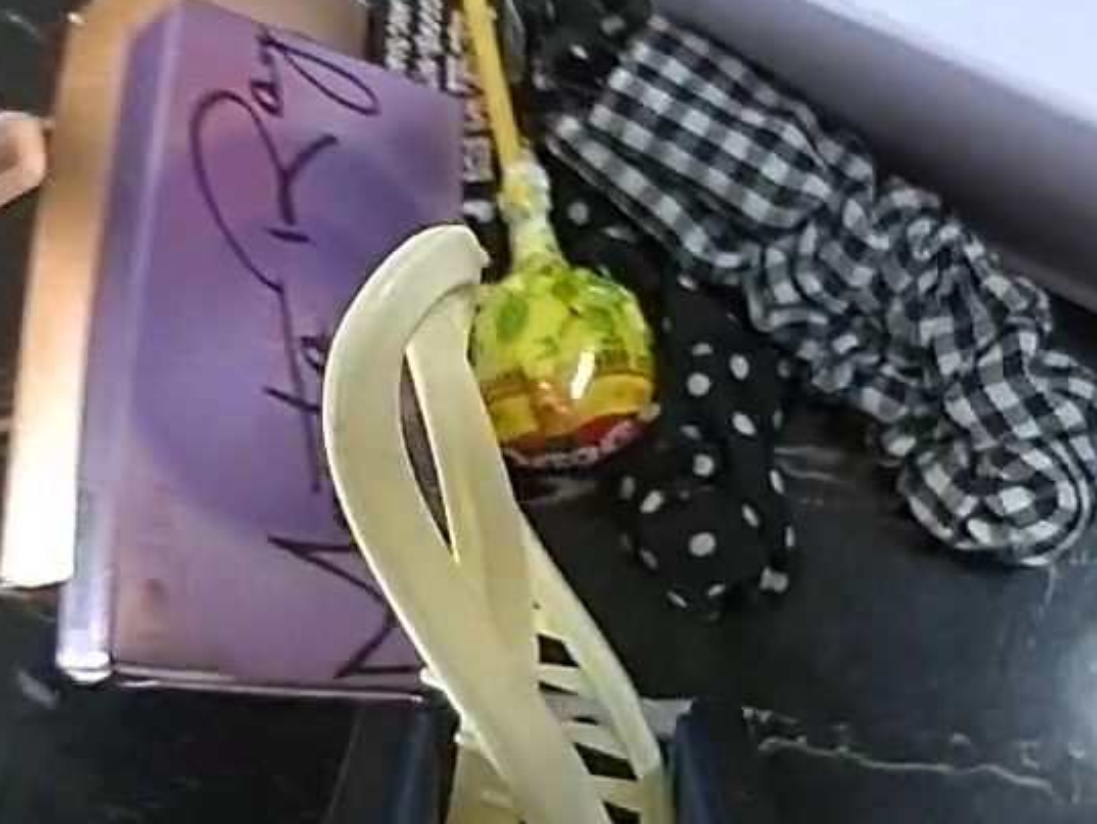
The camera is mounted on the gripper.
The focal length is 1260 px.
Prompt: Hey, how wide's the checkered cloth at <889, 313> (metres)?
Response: Close to 0.030 metres.

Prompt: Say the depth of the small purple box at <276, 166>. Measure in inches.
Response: I'd say 6.4 inches.

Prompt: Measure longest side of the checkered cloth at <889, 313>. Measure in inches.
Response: It's 3.5 inches long.

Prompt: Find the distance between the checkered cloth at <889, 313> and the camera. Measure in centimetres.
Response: Depth: 16.4 centimetres.

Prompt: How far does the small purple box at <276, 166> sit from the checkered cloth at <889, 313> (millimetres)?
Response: 84 millimetres

